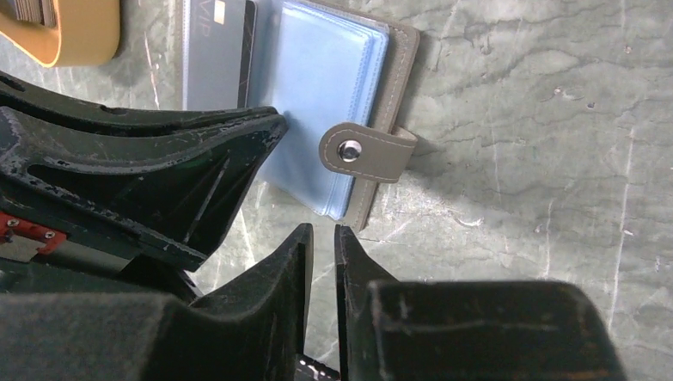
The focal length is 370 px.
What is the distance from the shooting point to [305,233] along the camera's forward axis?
13.7 cm

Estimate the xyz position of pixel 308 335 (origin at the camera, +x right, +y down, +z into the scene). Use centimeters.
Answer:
(-1.9, 9.7, 25.1)

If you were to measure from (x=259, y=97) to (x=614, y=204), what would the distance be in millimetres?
165

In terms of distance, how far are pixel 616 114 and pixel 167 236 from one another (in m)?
0.169

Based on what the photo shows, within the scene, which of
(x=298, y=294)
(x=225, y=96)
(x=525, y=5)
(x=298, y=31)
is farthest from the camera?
(x=225, y=96)

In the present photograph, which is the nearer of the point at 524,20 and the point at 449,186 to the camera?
the point at 524,20

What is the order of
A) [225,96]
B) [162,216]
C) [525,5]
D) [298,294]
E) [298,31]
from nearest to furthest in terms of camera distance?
[298,294]
[525,5]
[162,216]
[298,31]
[225,96]

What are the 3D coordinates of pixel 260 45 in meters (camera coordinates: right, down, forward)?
(-0.039, -0.074, 0.187)

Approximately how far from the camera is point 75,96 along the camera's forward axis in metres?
0.354

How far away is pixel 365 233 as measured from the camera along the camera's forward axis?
19.8 centimetres

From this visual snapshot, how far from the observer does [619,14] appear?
11.4 centimetres

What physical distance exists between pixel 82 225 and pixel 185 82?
0.157 metres

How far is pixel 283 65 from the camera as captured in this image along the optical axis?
18.4 cm

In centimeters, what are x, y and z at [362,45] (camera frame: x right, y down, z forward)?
(1.1, -6.0, 15.3)

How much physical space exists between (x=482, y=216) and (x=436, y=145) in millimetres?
36

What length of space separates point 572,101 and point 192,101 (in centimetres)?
21.1

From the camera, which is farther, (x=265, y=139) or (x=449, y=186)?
(x=265, y=139)

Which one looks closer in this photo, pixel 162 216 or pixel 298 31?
pixel 162 216

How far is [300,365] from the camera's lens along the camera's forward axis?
0.867ft

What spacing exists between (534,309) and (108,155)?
12.2 cm

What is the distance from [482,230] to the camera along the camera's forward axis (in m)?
0.160

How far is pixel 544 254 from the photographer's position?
148 mm

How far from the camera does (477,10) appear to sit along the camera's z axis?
137 mm
